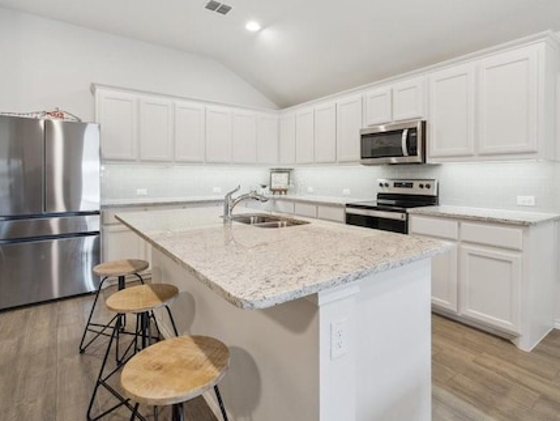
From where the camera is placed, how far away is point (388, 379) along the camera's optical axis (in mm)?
1457

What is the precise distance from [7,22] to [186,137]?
2253 mm

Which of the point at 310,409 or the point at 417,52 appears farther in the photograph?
the point at 417,52

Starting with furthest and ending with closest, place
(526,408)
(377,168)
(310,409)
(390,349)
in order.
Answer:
1. (377,168)
2. (526,408)
3. (390,349)
4. (310,409)

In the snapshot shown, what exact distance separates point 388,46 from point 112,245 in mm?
3820

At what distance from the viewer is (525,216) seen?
8.64 feet

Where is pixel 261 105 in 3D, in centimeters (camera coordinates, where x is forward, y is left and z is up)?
(551, 31, 182)

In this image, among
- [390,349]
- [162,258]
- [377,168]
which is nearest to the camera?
[390,349]

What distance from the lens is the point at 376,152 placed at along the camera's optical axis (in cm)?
375

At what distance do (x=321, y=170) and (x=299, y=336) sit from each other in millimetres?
4209

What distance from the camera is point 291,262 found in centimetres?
127

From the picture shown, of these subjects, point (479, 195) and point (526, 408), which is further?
point (479, 195)

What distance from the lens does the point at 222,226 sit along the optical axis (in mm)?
2174

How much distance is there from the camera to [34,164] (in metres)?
3.23

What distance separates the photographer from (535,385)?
2.09m

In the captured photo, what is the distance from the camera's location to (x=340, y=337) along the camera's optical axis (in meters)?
1.15

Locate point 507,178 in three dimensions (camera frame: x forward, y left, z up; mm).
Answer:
(3032, -2149, 312)

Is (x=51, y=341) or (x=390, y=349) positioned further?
(x=51, y=341)

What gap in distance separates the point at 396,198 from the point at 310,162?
147cm

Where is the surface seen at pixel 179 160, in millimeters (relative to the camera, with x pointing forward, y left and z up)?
(4471, 1365, 705)

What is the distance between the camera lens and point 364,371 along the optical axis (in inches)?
53.7

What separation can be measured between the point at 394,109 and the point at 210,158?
8.55 ft

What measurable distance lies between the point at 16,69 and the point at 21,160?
1.31 m
